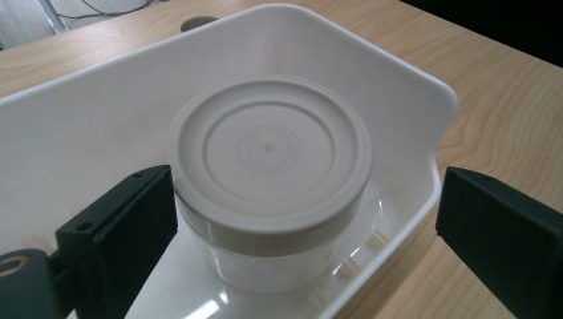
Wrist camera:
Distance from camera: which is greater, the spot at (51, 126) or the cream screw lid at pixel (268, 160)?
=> the spot at (51, 126)
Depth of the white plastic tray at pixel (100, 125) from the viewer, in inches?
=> 5.8 in
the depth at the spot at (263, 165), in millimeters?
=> 108 mm
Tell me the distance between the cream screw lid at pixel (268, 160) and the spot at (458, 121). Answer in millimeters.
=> 217 mm
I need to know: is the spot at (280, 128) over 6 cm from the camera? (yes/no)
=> yes
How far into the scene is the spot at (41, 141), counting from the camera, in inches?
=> 5.3 in
